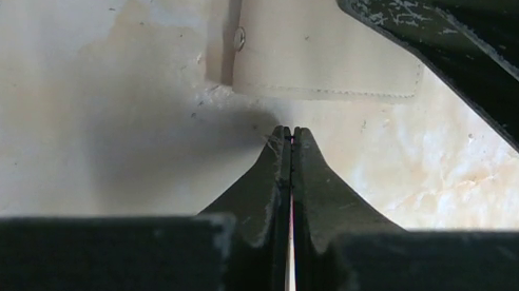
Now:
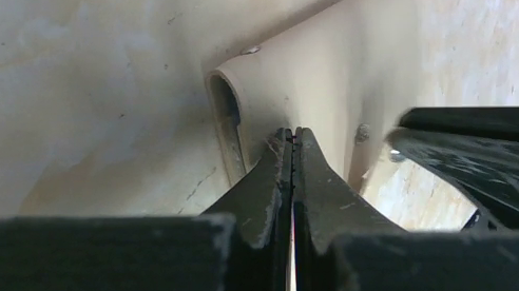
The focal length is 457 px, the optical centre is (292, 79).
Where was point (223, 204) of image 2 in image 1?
on the gripper
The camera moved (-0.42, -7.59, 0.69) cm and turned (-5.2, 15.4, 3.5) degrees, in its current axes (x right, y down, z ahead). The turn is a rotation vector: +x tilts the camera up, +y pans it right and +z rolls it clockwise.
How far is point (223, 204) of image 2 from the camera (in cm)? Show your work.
Same point in image 1: it moves with the camera, so can't triangulate
Depth ≈ 8.6 cm
